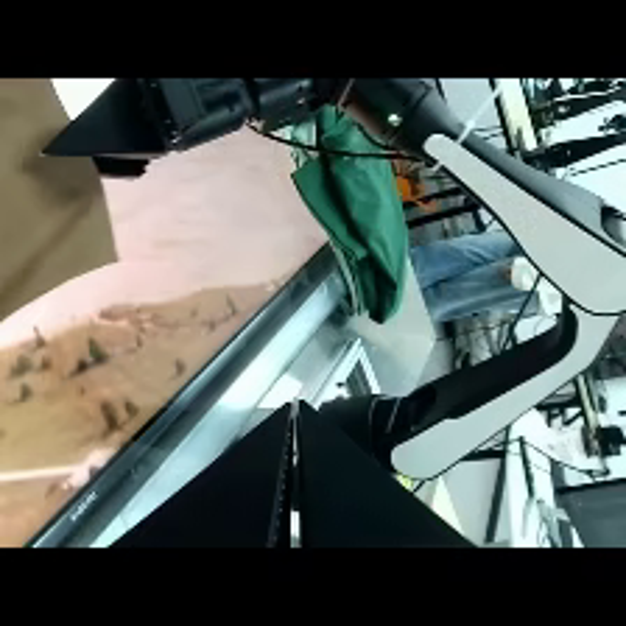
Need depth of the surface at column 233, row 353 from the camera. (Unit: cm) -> 70.9 centimeters
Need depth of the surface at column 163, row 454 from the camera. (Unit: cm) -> 57.9 centimeters
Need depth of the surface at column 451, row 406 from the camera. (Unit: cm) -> 66.9 centimeters
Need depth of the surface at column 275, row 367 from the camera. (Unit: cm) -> 75.3 centimeters
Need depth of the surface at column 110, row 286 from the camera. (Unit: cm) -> 55.7 centimeters
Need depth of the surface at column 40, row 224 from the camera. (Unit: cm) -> 49.3 centimeters
